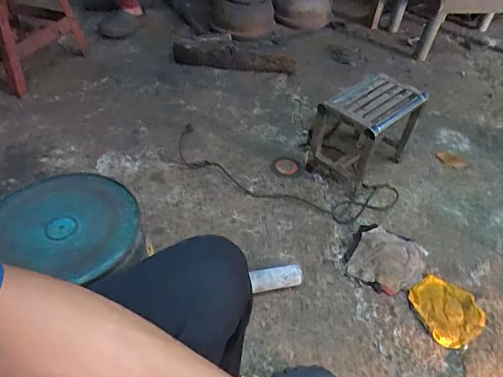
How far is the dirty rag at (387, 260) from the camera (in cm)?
102.6
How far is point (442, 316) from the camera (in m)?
0.936
